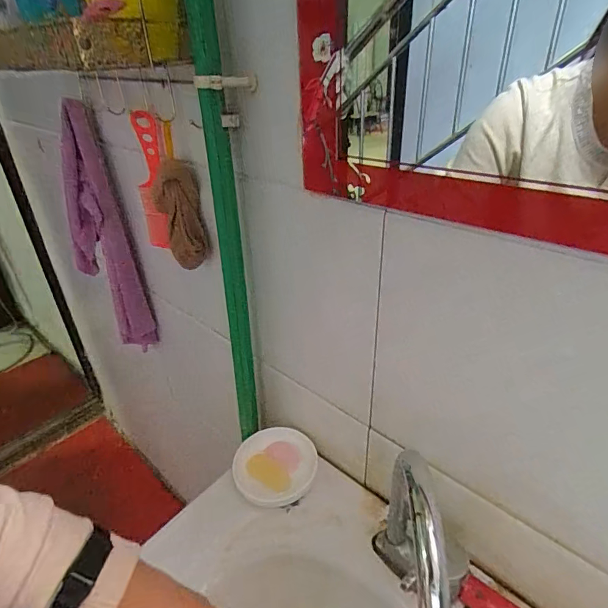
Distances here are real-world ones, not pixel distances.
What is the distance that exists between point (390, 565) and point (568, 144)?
68.7 centimetres

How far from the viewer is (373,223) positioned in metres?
0.42

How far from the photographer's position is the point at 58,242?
1.55m

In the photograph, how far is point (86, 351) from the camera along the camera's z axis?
1.76 metres

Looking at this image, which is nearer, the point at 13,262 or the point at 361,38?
the point at 361,38

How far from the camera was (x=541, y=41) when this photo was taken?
149.1 cm

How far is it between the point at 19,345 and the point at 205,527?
7.257 ft

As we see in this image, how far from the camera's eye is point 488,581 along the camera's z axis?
49.0cm

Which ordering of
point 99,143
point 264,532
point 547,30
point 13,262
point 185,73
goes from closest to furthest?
point 185,73 → point 264,532 → point 99,143 → point 547,30 → point 13,262

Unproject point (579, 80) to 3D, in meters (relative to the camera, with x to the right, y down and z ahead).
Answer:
(0.430, -0.348, 0.652)

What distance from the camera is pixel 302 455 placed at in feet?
2.14

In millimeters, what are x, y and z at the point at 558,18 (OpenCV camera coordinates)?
(846, -950, 1390)

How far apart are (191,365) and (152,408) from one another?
0.24 meters

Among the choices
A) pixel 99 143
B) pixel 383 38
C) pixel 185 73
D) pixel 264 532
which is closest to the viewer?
pixel 185 73

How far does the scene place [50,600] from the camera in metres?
0.32

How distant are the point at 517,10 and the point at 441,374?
1537 mm

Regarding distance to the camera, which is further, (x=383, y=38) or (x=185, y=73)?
(x=383, y=38)

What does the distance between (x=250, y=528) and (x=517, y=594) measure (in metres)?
0.34

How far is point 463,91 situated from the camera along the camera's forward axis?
172.9 cm

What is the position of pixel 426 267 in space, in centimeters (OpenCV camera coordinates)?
(12.9, -3.8, 44.0)

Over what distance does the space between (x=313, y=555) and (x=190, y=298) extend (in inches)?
21.95

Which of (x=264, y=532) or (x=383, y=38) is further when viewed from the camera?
(x=383, y=38)

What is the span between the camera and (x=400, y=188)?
0.37m
